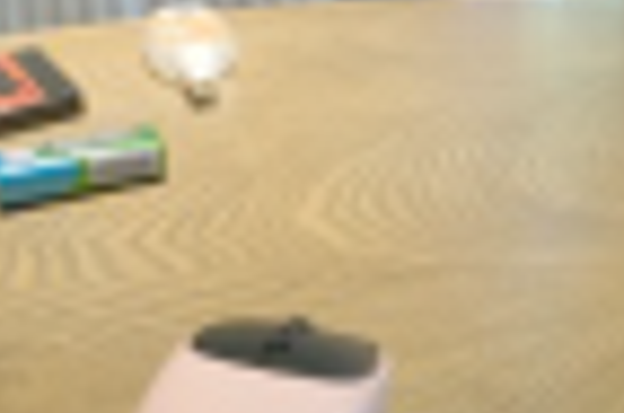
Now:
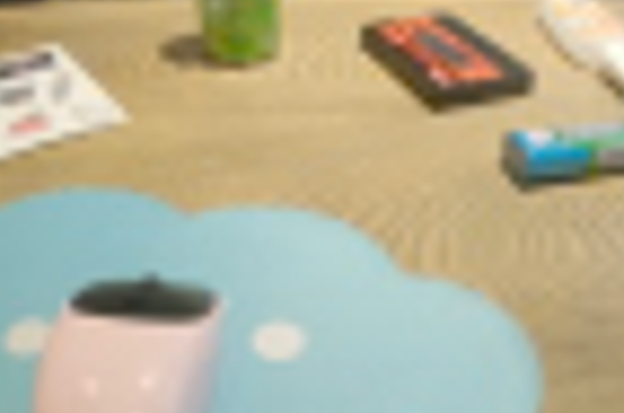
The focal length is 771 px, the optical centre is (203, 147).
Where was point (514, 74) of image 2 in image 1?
[58, 97]
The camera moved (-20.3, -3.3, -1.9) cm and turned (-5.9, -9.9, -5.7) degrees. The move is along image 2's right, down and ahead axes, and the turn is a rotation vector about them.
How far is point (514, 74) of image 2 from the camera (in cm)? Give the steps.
In image 1: (58, 97)
Lens distortion: too large to triangulate
Estimated depth ≈ 47.2 cm
